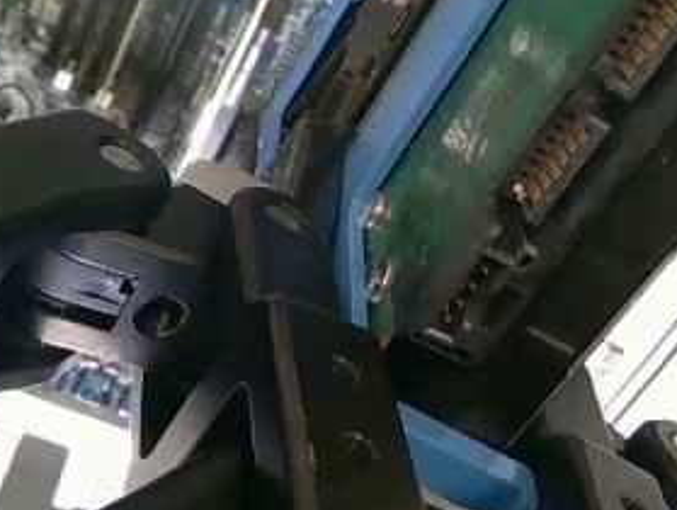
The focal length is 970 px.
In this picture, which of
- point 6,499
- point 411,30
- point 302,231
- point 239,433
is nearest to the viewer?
point 239,433

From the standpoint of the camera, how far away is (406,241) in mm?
119

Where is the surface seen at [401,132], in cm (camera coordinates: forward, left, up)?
(12.7, -0.8, 1.6)

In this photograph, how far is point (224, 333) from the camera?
103mm

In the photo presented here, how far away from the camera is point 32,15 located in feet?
1.476

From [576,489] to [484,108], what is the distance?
0.045 m

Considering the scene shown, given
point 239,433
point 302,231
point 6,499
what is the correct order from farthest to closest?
1. point 6,499
2. point 302,231
3. point 239,433

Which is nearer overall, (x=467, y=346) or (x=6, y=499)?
(x=467, y=346)

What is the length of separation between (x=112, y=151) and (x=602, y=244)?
2.20 inches

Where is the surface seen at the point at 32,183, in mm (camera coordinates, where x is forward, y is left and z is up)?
(98, 31, 7)

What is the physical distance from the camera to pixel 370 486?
0.263 feet

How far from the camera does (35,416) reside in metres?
0.582

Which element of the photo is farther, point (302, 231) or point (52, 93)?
point (52, 93)

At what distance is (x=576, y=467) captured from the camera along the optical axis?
4.03 inches

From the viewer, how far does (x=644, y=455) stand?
0.119m

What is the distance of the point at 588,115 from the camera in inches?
3.89

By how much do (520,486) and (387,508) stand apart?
0.031 metres

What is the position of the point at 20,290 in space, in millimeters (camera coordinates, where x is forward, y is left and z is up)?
(104, 34, -4)

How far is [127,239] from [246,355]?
0.023m

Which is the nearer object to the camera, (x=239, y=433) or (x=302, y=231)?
(x=239, y=433)

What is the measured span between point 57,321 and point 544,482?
2.24 inches

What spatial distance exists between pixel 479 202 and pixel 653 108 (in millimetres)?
22

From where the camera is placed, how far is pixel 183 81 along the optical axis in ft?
1.525
